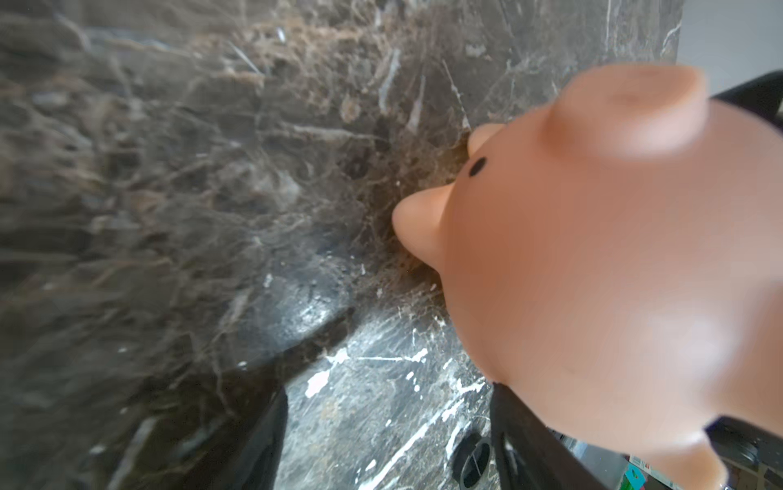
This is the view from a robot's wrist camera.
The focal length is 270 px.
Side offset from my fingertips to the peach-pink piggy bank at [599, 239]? 5.2 cm right
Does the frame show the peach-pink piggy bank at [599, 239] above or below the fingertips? above
